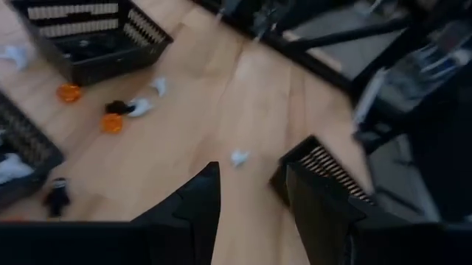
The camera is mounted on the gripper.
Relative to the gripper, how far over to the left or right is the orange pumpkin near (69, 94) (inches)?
Left 8.2 in.
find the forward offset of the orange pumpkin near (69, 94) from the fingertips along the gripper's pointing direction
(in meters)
0.180 m.
